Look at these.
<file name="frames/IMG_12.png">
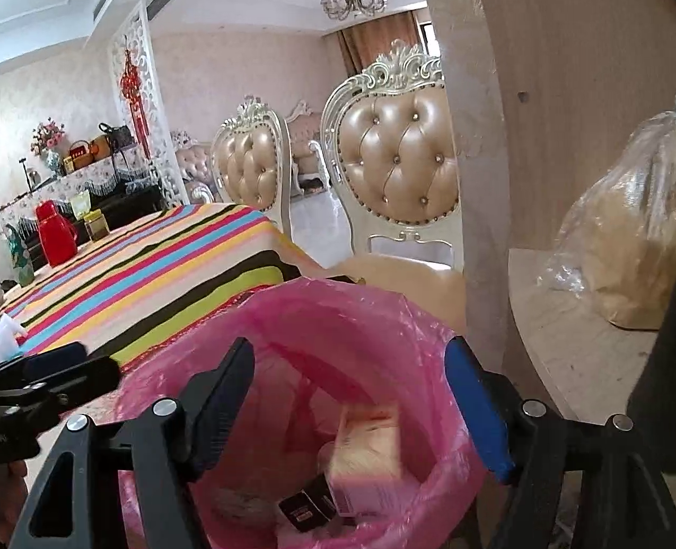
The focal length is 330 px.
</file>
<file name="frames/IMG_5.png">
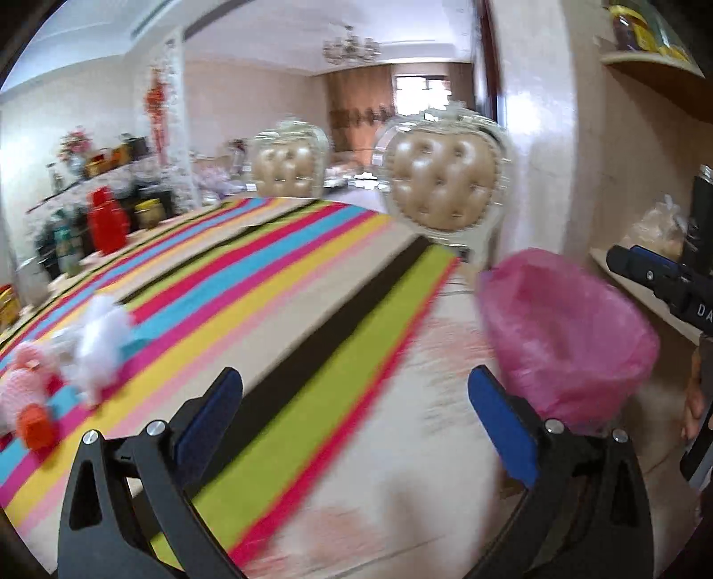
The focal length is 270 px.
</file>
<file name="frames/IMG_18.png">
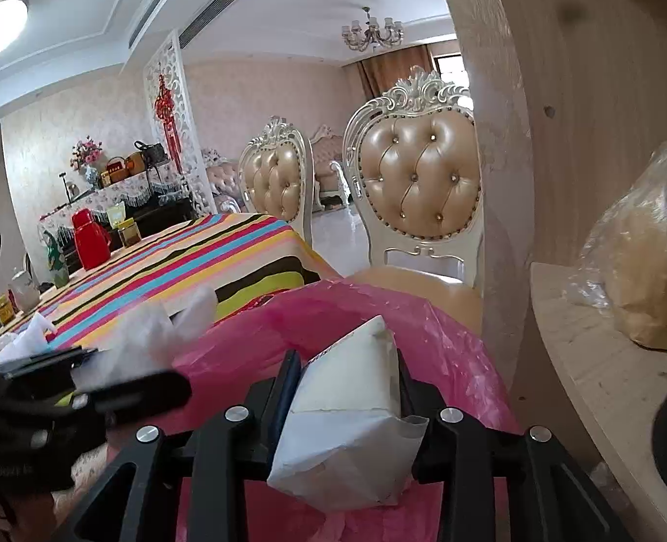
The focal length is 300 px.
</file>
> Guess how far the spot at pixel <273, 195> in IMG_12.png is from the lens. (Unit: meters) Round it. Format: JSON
{"value_m": 1.34}
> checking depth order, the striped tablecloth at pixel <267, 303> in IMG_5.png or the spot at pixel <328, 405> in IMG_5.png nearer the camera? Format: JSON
{"value": "spot at pixel <328, 405> in IMG_5.png"}
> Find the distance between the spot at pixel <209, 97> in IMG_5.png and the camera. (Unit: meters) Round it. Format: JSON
{"value_m": 2.64}
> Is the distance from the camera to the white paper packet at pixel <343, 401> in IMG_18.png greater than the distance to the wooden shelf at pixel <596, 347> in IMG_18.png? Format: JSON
{"value": false}
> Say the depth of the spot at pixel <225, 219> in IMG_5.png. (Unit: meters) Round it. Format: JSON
{"value_m": 0.73}
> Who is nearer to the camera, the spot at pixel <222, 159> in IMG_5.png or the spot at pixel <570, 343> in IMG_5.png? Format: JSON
{"value": "spot at pixel <570, 343> in IMG_5.png"}
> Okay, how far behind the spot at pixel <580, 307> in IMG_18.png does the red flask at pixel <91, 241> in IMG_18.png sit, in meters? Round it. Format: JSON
{"value_m": 0.73}
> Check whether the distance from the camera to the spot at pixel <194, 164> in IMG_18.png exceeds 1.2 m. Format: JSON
{"value": true}
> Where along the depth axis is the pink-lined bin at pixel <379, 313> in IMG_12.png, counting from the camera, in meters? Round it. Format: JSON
{"value_m": 0.25}
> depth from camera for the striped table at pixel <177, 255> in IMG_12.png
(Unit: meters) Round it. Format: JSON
{"value_m": 0.57}
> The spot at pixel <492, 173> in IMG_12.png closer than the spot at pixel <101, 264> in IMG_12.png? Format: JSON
{"value": true}
